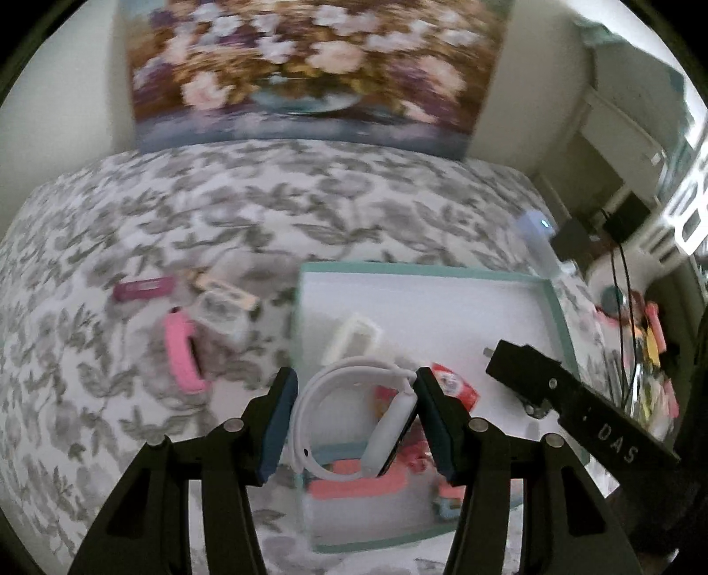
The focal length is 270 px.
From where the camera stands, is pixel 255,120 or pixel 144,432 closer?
pixel 144,432
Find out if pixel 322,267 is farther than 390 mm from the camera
No.
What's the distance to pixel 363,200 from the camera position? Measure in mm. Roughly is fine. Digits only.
318
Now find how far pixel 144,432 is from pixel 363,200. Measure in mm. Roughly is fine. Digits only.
344
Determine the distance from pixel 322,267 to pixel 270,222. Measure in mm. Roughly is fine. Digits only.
98
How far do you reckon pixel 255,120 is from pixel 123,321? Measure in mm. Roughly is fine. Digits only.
343
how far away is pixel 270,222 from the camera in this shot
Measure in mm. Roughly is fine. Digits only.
281
